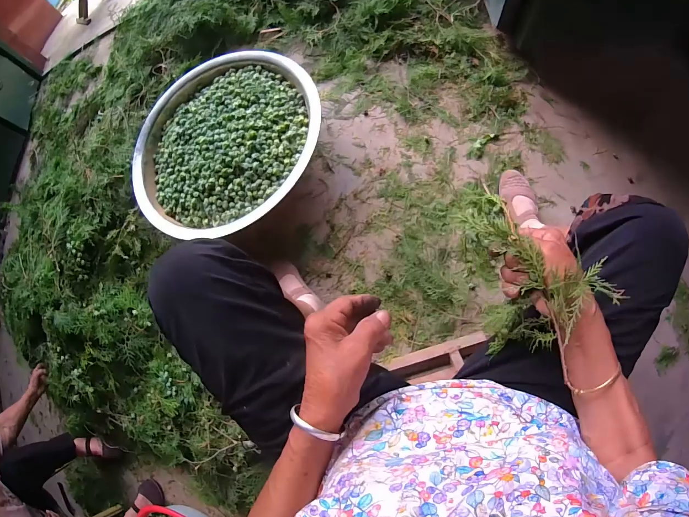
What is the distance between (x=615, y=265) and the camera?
0.976 ft

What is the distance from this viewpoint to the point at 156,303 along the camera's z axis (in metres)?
0.33

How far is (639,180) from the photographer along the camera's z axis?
670mm

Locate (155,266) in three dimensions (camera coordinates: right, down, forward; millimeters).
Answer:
(-209, 7, 333)

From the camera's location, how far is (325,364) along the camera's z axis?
282 millimetres

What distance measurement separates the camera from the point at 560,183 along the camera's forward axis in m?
0.71

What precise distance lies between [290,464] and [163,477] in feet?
2.81

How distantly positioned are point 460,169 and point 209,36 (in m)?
0.92

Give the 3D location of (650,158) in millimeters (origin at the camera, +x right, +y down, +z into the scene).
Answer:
(919, -325, 689)

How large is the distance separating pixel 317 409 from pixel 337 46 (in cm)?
85.0

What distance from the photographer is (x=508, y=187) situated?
2.229 feet

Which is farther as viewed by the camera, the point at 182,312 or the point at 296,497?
the point at 182,312

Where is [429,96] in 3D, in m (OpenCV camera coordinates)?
(0.203, -0.411, 0.767)

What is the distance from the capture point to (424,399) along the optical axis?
319 mm

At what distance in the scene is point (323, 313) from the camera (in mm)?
306

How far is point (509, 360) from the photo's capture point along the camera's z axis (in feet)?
1.22

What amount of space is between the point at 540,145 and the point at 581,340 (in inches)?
25.37

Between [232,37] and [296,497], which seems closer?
[296,497]

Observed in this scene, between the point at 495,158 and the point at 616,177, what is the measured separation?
37.0 cm

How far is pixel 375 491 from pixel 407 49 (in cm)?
92.8

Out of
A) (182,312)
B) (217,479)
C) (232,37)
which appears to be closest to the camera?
(182,312)

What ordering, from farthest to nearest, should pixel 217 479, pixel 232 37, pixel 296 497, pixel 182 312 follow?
1. pixel 232 37
2. pixel 217 479
3. pixel 182 312
4. pixel 296 497
